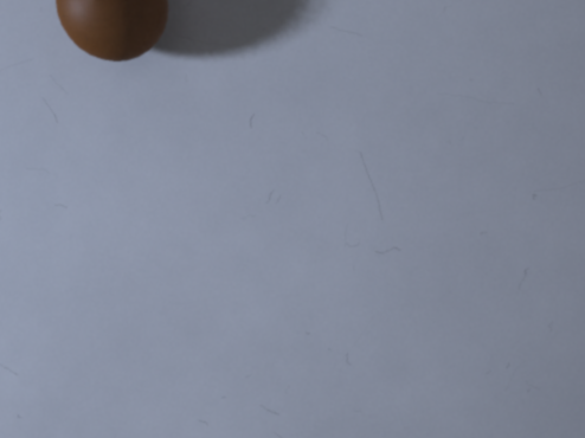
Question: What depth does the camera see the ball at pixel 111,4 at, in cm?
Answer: Along the camera's viewing axis, the ball at pixel 111,4 is 18.4 cm out.

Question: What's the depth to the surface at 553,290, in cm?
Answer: The surface at 553,290 sits 24.5 cm from the camera.

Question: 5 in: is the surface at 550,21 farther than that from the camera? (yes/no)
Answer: Yes.

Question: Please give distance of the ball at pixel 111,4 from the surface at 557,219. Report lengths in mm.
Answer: Measured in 3D, the distance from the ball at pixel 111,4 to the surface at 557,219 is 191 mm.

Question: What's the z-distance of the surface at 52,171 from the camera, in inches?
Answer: The surface at 52,171 appears at a camera distance of 9.2 in.

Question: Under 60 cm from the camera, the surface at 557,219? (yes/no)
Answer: Yes.

